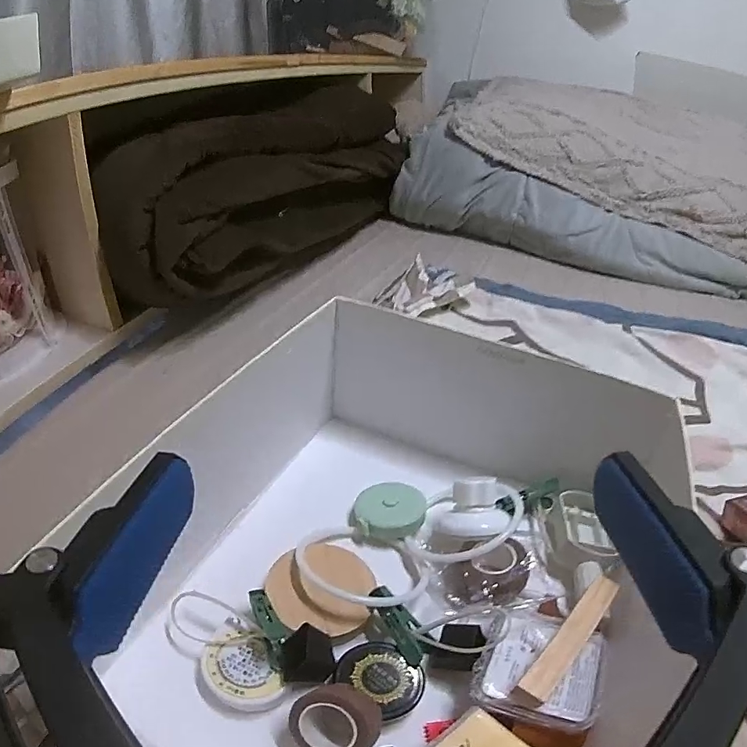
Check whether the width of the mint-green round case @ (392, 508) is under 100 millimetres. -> yes
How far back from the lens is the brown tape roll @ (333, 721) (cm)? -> 16.6 centimetres
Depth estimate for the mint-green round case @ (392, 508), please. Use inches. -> 12.1 inches
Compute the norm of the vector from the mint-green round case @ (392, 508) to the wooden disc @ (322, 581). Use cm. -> 8.1 centimetres
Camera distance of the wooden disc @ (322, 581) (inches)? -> 9.4 inches
